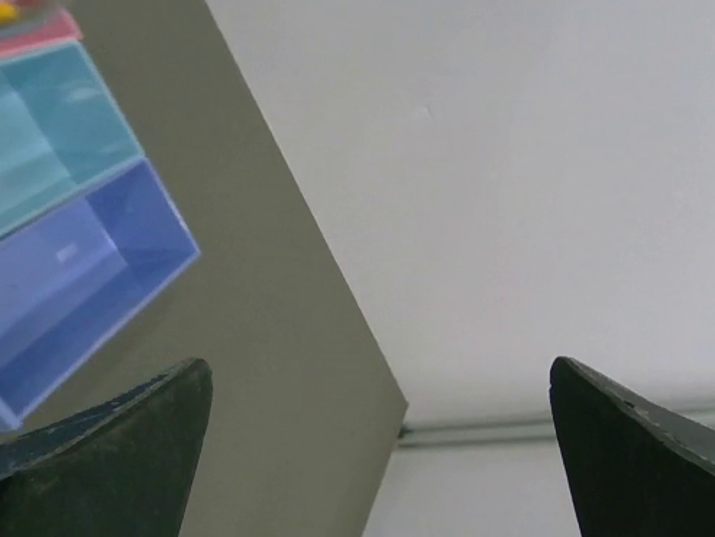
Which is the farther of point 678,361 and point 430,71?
point 678,361

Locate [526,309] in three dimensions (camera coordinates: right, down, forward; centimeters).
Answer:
(19.7, 4.7, 64.9)

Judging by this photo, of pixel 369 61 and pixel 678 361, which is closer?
pixel 369 61

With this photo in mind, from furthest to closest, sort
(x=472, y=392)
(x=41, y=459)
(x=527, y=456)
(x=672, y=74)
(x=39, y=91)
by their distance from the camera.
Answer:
(x=472, y=392) > (x=527, y=456) > (x=672, y=74) > (x=39, y=91) > (x=41, y=459)

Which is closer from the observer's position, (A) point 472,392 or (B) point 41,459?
(B) point 41,459

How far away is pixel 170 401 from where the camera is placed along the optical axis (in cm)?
12.2

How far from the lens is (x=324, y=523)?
1.903 feet

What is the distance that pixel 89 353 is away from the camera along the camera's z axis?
12.50 inches

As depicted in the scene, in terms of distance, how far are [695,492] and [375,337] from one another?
0.673 meters

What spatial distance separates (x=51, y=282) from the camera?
378 mm

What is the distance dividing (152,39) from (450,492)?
59.8 cm

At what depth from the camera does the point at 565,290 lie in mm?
620

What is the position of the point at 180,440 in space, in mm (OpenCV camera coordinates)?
(-39, 38, 127)

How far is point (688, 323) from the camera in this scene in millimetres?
593

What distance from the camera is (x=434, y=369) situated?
29.26 inches

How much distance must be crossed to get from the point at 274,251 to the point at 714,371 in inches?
20.06

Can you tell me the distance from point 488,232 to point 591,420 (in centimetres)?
51.1

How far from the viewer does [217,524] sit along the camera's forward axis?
18.10 inches

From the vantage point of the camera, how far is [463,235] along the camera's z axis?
2.049 ft

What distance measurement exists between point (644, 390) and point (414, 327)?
289mm

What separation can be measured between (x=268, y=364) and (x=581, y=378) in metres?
0.456

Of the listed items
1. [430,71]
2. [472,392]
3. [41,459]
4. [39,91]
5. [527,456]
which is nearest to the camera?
[41,459]

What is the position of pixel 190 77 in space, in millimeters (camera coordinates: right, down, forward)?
(-152, -175, 534)
